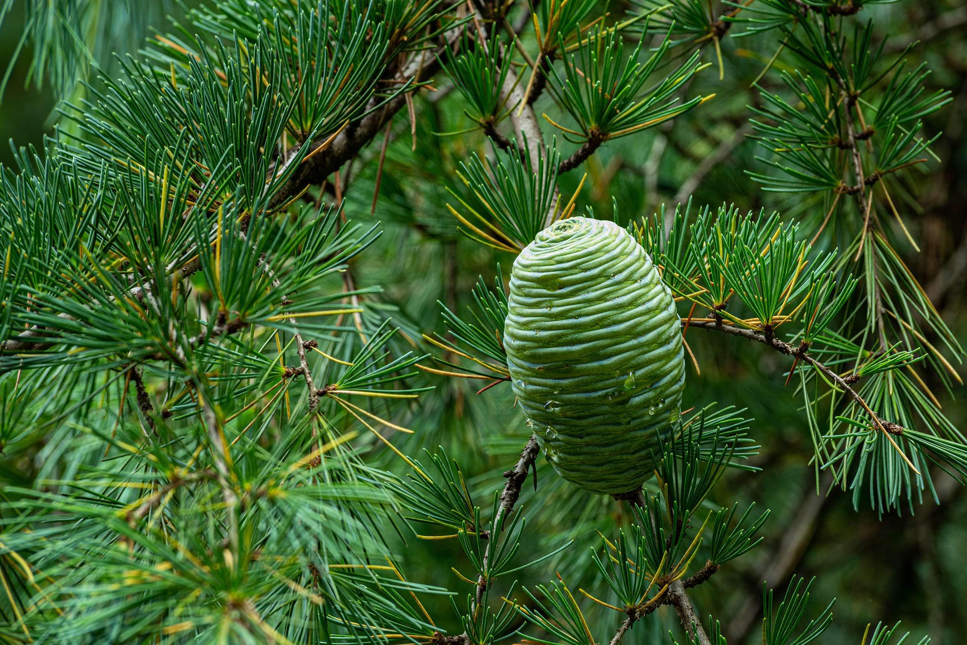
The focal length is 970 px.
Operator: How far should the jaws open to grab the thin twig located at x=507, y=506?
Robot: Around 4 mm, I'd say.
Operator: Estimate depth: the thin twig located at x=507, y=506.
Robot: Around 319 mm.
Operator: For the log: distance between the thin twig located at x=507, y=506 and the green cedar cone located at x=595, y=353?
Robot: Just about 64 mm.
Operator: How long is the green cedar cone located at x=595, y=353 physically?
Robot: close to 85 mm
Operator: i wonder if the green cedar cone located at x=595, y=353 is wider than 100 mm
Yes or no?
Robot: no
